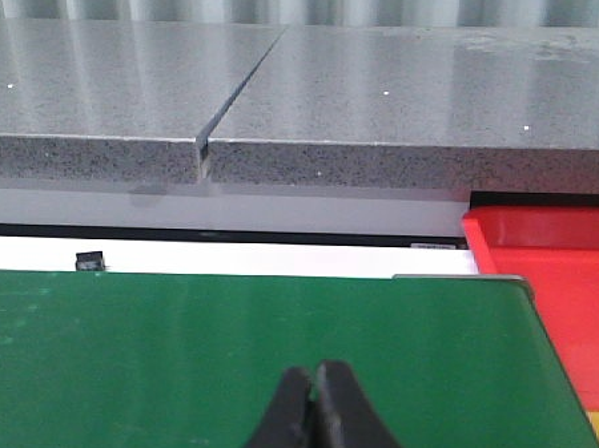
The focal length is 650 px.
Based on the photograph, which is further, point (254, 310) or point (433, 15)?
point (433, 15)

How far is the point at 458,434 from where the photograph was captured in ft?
0.863

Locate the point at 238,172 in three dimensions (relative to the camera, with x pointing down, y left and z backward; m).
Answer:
(-0.042, 0.049, -0.535)

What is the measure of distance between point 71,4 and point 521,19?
733mm

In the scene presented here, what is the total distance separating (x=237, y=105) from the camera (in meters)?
0.617

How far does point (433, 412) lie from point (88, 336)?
0.171 metres

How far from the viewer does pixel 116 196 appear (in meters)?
0.574

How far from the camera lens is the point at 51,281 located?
1.235ft

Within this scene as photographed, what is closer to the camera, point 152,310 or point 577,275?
point 152,310

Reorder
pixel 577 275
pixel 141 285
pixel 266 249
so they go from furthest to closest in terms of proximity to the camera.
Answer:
pixel 266 249
pixel 577 275
pixel 141 285

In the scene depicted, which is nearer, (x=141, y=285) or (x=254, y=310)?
(x=254, y=310)

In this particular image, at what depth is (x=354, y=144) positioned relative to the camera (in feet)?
1.691

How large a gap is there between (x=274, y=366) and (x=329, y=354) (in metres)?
0.027

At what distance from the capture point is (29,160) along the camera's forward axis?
21.17 inches

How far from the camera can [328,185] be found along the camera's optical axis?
53.3 cm

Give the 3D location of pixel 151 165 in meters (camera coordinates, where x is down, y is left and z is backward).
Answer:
(-0.047, 0.120, -0.533)

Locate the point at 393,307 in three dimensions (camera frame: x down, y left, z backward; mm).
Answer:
(45, -50, -348)

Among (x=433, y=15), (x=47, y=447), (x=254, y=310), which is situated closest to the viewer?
(x=47, y=447)

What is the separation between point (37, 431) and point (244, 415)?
0.083 meters

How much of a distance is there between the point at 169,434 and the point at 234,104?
0.408 meters

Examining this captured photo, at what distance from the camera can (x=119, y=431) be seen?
26.7 cm

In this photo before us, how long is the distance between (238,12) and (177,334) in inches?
34.22

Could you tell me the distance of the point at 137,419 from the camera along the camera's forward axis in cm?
27.3
